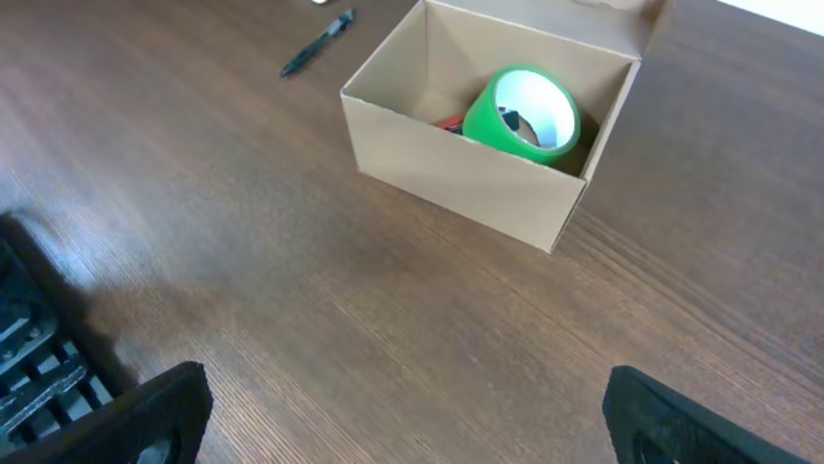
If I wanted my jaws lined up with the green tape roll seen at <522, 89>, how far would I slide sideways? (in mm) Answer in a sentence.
Lining my fingers up with the green tape roll seen at <522, 89> takes a sideways move of 97 millimetres right.

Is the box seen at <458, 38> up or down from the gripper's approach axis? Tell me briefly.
Move the gripper up.

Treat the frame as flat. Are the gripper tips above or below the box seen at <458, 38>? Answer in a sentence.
The gripper tips appear below the box seen at <458, 38> in the frame.

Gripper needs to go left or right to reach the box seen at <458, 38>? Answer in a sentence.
Measured against the claw, the box seen at <458, 38> lies right.

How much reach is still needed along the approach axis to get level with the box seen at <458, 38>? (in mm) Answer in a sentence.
The gripper's remaining advance to be level with the box seen at <458, 38> is 366 millimetres.

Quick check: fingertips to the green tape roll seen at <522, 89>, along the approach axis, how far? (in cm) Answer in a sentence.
Along the tool axis, the green tape roll seen at <522, 89> sits beyond the tool tip by 31.1 centimetres.

